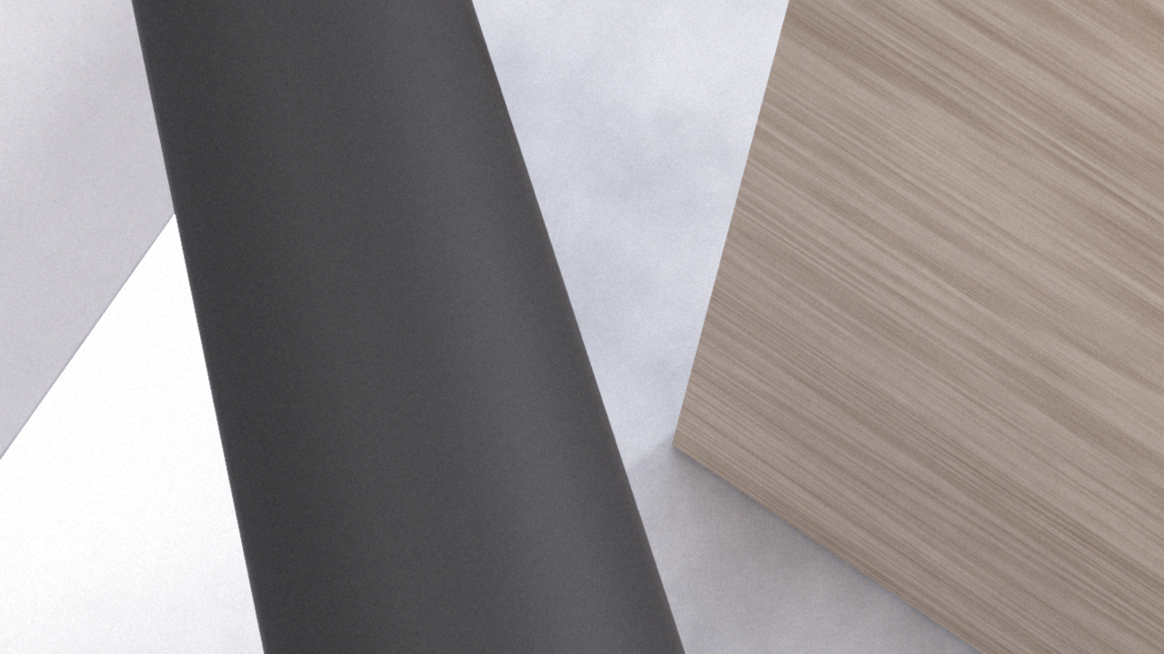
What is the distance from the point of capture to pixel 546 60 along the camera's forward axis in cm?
100.8

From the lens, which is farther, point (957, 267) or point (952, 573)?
point (952, 573)

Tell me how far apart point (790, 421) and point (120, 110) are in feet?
3.503

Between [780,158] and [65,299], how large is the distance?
1244 mm

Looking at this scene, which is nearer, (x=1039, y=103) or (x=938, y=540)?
(x=1039, y=103)

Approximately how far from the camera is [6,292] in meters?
1.689

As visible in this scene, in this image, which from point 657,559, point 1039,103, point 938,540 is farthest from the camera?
point 657,559

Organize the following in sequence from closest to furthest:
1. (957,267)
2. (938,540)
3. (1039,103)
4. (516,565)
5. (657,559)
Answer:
(516,565) < (1039,103) < (957,267) < (938,540) < (657,559)

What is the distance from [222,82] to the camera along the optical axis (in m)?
0.319

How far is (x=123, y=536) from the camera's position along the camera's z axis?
95.7cm

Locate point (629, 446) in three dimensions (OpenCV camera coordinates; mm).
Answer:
(22, 54, 967)

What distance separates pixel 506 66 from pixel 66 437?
0.265 m

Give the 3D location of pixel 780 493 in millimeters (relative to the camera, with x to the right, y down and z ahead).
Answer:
(84, 71, 907)

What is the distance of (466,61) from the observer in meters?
0.327

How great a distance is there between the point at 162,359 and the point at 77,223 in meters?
0.763

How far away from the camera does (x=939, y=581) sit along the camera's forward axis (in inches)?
34.01

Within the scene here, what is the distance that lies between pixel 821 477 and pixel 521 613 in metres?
0.575

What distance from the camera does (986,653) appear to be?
938 millimetres

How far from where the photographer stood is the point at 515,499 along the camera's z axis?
0.273 metres

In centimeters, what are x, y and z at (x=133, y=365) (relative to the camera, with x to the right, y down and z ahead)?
(-20.4, 1.8, 97.4)

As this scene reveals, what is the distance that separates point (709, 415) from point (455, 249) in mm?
565

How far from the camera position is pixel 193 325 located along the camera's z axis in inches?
38.52
